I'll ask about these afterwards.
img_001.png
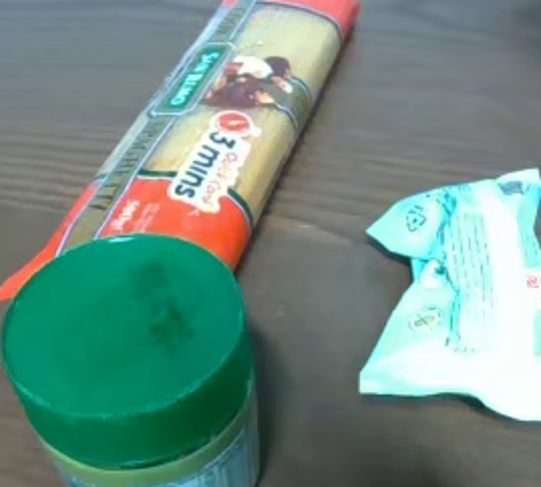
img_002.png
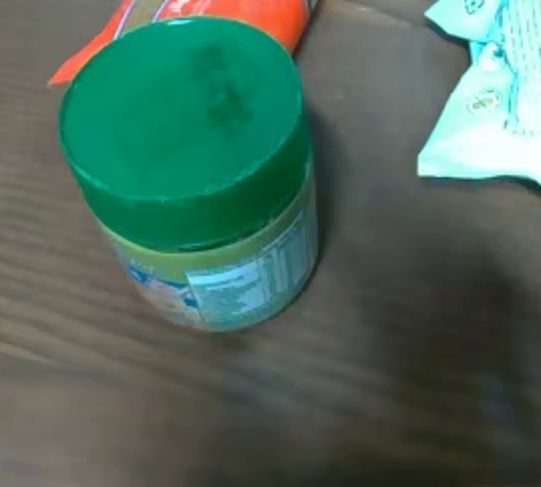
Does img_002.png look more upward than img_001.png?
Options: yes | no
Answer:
no
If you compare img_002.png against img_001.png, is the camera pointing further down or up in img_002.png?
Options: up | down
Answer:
down
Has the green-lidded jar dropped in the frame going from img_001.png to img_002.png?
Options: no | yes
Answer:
no
